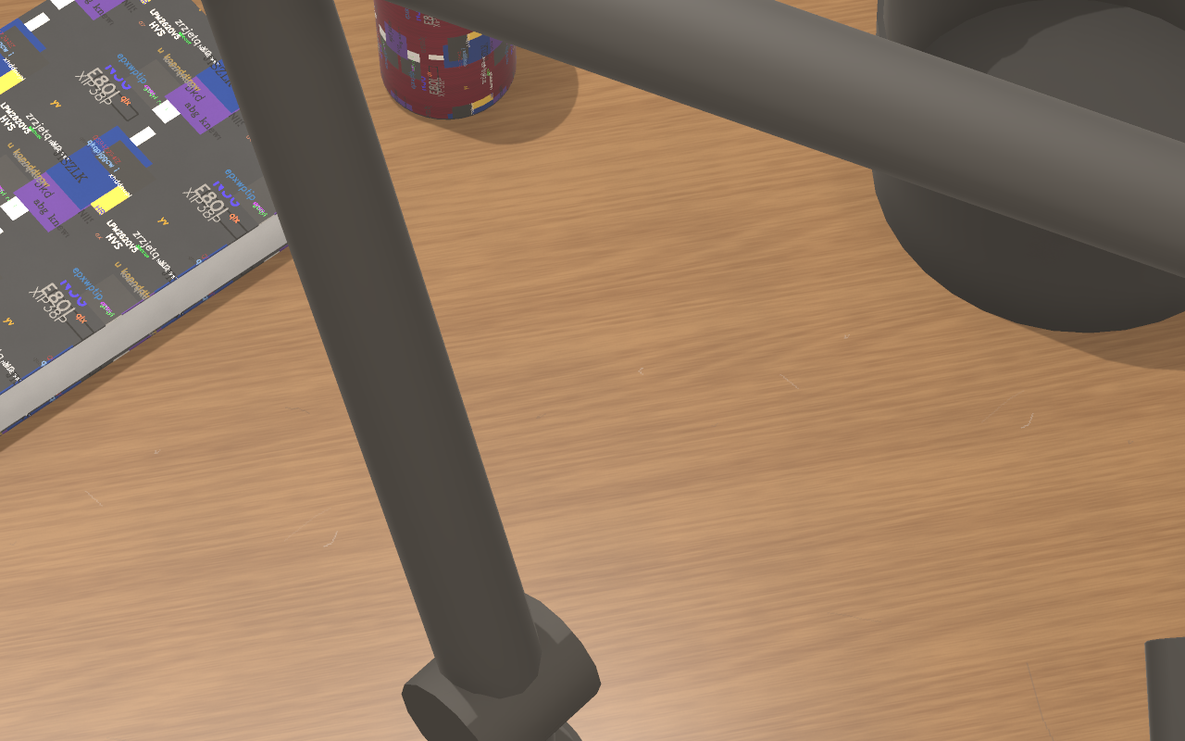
i need the depth for pixel column 185, row 80
Roughly is fine.
Approx. 1.9 m
From where this photo was taken, how far away is pixel column 1084, row 318? Roughly is fine.
Approx. 1.8 m
For this image, determine the depth of pixel column 579, row 609. Roughly is fine.
Approx. 1.8 m
Depth of pixel column 1016, row 507 from the viewer? Roughly is fine.
Approx. 1.8 m
In this picture, how far from the camera is pixel column 18, row 209? Roughly is fine.
Approx. 1.8 m
Along the viewing direction, how far away is pixel column 895, row 258? Roughly is fine.
Approx. 1.9 m
How far is pixel column 130, row 275 located from pixel column 1016, row 507? Roughly is fine.
Approx. 0.4 m
